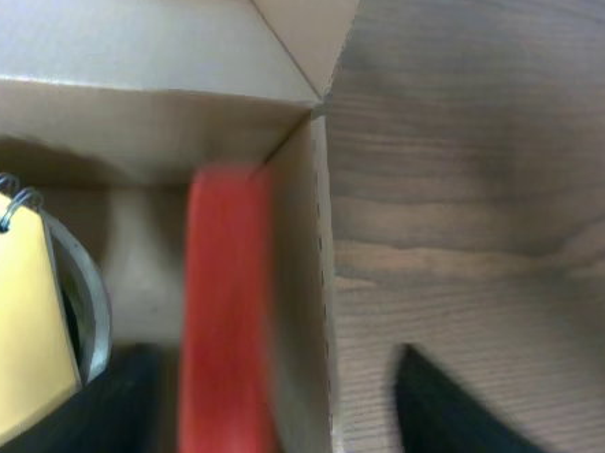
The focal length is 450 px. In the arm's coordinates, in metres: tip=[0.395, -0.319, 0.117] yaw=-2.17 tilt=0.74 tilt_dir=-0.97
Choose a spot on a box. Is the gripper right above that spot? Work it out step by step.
Box: at (110, 80)
Spot straight below the gripper: (186, 338)
Offset right in the picture ≈ -0.038 m
Offset up in the picture ≈ 0.075 m
Picture right, in the arm's axes = (cos(yaw), sin(yaw)) = (cos(-2.17), sin(-2.17)) = (-0.564, -0.826)
Picture up, in the arm's axes = (-sin(yaw), cos(yaw)) = (0.826, -0.564)
Move = offset right * picture right + offset up * picture up = -0.038 * (-0.564, -0.826) + 0.075 * (0.826, -0.564) = (0.083, -0.011) m
New position = tip + move = (0.395, -0.319) + (0.083, -0.011) = (0.478, -0.330) m
Distance to move = sqrt(0.083^2 + (-0.011)^2) = 0.084 m
Lined up (within 0.02 m)? 0.084 >= 0.02, so no
